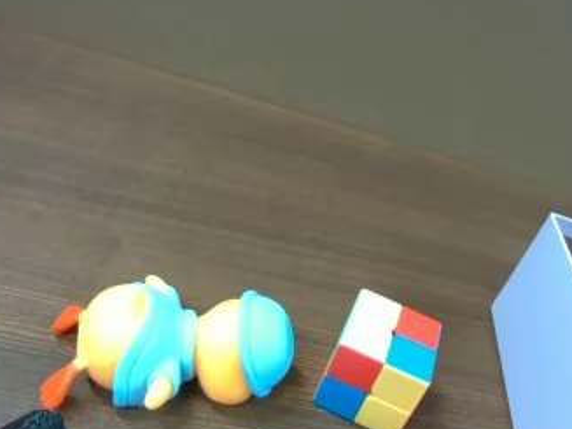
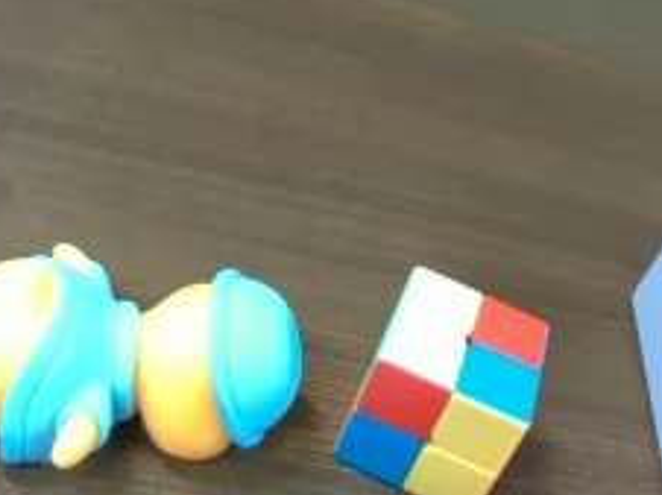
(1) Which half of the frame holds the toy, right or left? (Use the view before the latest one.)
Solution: Right
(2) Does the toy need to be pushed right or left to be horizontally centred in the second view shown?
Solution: Left
